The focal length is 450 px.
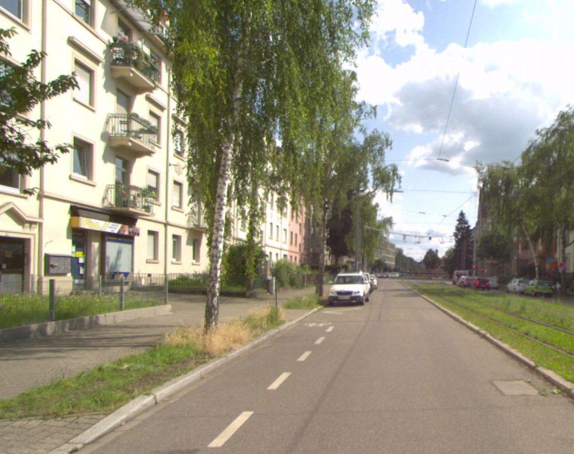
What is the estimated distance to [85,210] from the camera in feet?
71.7

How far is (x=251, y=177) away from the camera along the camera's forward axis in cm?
1096

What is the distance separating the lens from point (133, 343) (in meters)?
10.4

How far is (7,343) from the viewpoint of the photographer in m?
9.56

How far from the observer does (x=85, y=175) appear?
22.5 meters

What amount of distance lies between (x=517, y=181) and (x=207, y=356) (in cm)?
3850

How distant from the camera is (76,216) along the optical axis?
70.5 ft

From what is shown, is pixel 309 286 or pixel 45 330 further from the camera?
pixel 309 286

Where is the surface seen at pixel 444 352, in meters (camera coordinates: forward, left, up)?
(8.47, -3.23, -2.55)

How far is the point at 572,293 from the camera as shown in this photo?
114 feet

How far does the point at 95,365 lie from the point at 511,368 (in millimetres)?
6939

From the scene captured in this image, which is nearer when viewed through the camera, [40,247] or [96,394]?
[96,394]

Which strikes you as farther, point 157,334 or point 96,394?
point 157,334

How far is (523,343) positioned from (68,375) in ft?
27.3

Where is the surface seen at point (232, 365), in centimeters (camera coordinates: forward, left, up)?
(844, 88, -253)

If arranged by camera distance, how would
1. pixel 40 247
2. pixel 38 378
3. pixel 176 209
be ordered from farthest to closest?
pixel 176 209, pixel 40 247, pixel 38 378

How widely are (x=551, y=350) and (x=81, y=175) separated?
67.2 ft

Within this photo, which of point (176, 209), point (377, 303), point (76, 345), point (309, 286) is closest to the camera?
point (76, 345)

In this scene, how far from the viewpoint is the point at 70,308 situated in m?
12.4

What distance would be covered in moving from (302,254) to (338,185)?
46.4 meters

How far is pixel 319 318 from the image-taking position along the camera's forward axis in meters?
15.9

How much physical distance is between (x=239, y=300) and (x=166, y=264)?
7420 mm

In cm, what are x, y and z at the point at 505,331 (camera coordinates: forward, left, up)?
(1060, -576, -273)
